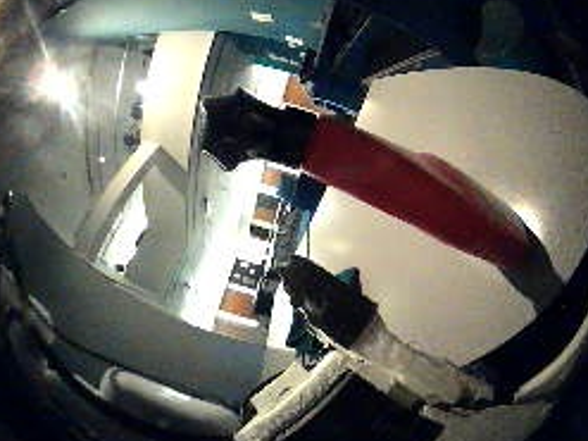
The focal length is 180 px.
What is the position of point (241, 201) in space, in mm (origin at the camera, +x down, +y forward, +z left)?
(-716, 6727, 2015)

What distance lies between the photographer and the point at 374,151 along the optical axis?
0.243 feet

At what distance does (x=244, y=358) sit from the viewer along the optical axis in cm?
176.1

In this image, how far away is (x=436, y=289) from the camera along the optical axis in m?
0.194

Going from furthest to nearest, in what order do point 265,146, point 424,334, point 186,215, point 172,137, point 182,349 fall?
point 186,215, point 172,137, point 182,349, point 424,334, point 265,146

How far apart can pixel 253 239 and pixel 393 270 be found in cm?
683.3

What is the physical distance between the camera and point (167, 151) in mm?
3653

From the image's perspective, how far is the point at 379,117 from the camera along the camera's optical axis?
0.489 metres

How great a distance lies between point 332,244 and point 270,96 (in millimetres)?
6985

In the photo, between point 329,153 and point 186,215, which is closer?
point 329,153

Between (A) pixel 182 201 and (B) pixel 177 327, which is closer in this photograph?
(B) pixel 177 327

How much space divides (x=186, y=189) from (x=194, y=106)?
6.302 feet

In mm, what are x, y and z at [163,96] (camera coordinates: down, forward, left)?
(-2757, 2909, 3007)

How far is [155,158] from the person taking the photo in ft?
11.254

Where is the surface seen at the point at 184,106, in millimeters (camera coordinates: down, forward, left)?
(-2469, 3082, 2426)

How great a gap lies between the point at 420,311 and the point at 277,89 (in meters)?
7.326

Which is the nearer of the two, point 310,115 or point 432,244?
point 310,115

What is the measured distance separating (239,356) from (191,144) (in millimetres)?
4155

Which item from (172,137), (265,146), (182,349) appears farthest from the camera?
(172,137)

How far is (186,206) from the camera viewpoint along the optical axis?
400.9 centimetres

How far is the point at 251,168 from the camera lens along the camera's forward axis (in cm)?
641.8

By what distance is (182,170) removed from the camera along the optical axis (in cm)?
367.7
